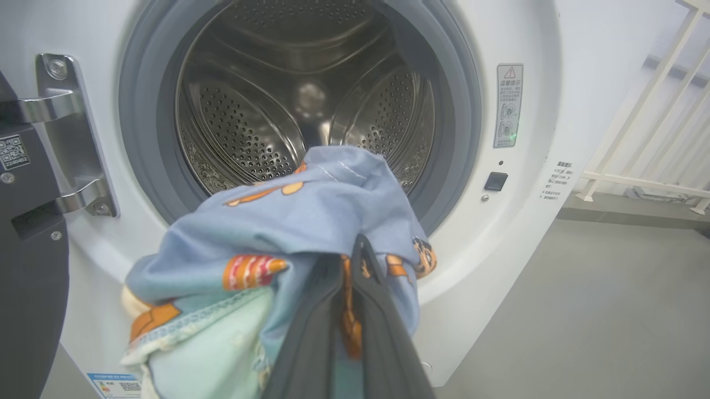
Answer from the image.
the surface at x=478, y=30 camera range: 22.0 cm
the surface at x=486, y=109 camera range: 25.5 cm
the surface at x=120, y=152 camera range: 22.8 cm
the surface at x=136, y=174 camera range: 23.9 cm
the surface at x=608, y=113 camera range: 25.0 cm
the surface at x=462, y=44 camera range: 22.3 cm
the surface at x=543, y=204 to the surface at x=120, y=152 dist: 42.5 cm
